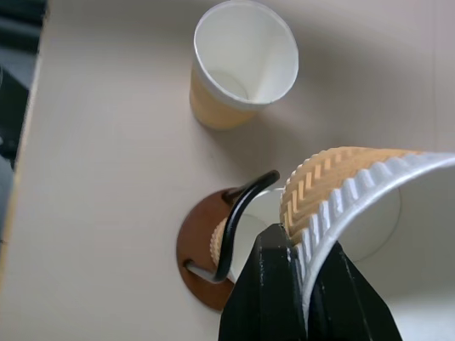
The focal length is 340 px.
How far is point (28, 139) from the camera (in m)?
0.25
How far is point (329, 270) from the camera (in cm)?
6.6
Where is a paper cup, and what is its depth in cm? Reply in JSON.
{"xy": [245, 48], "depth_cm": 27.8}
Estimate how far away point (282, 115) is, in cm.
32.3
